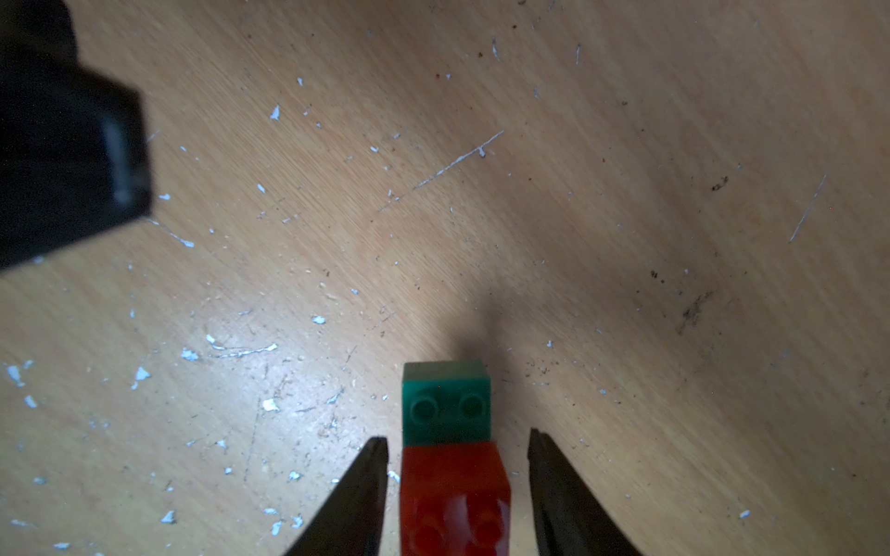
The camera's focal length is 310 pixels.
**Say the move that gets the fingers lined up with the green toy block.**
1 millimetre to the left, 14 millimetres up

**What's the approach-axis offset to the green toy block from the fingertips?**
11 millimetres

